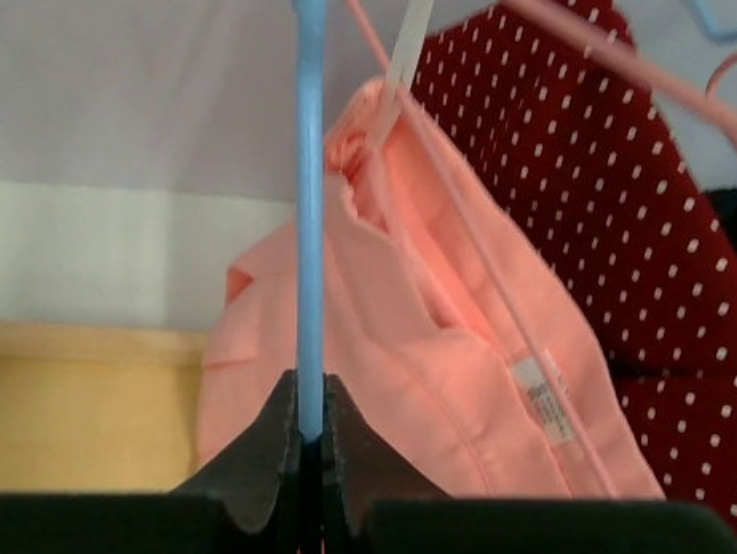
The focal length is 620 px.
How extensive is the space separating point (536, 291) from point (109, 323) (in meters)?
0.396

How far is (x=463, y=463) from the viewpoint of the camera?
30.2 cm

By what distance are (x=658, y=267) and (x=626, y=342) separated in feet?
0.109

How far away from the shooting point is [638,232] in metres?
0.256

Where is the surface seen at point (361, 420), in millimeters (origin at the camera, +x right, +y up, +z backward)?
(-1, -25, -109)

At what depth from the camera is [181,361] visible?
51.5 cm

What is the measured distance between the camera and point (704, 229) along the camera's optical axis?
0.243 meters

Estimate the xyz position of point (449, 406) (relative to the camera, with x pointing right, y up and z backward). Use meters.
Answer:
(0.037, -0.060, -0.291)

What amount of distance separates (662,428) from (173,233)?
45.6 centimetres

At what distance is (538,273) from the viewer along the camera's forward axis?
26.5 cm

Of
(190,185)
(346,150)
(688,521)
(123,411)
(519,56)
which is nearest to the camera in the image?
(688,521)

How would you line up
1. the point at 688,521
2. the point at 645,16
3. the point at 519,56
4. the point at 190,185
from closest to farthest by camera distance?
the point at 688,521 → the point at 519,56 → the point at 645,16 → the point at 190,185

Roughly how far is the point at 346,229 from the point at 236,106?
27.7 centimetres

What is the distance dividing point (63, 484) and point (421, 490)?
473mm

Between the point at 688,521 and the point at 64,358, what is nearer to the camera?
the point at 688,521

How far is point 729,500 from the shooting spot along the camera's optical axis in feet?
0.745

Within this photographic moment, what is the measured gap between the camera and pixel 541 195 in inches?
11.29

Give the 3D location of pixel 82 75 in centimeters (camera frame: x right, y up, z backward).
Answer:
(-20.9, 14.7, -44.3)

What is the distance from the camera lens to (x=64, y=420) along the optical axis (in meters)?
0.480

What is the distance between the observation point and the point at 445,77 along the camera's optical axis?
1.113ft

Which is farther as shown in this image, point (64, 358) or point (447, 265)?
point (64, 358)

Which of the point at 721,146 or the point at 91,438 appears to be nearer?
the point at 91,438
